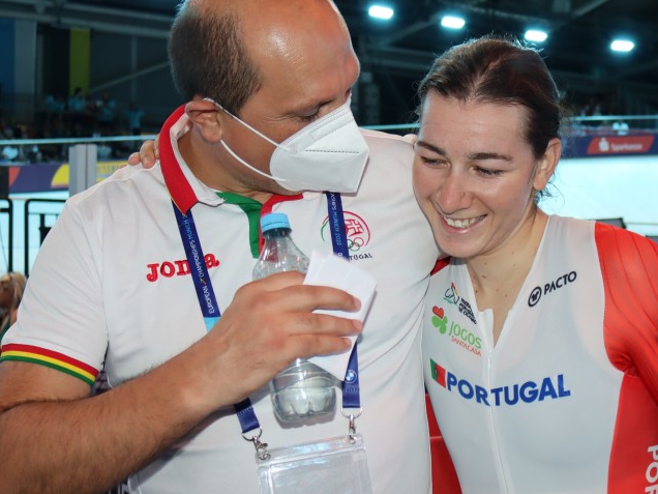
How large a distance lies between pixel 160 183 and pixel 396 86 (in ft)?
85.2

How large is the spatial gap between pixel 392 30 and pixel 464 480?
83.0 ft

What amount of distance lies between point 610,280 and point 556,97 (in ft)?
1.36

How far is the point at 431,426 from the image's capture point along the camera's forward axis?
2598mm

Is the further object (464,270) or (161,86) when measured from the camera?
(161,86)

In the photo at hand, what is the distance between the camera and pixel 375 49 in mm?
26092

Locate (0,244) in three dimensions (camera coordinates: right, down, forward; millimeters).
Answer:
(-4448, -18, 11811)

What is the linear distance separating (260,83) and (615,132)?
54.2ft

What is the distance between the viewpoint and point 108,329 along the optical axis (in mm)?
1561

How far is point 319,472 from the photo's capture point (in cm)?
144

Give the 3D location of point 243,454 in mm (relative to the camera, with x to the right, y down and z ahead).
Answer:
(-154, 376, 1522)

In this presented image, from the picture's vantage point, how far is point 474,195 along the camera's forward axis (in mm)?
1723

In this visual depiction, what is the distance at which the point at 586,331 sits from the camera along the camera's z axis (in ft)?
5.52

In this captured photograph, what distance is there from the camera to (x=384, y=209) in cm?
180

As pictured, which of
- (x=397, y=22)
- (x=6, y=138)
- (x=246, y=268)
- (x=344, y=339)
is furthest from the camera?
(x=397, y=22)

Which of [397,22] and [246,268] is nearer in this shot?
[246,268]

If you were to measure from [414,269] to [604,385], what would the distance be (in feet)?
1.52

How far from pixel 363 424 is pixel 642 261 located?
667 mm

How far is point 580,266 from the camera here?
5.73 feet

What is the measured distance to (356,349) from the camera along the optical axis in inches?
62.5

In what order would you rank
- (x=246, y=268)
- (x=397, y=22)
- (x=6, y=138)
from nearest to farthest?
(x=246, y=268) → (x=6, y=138) → (x=397, y=22)

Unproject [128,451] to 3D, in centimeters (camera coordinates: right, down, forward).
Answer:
(-31, 31, 130)

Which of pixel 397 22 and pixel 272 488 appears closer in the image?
pixel 272 488
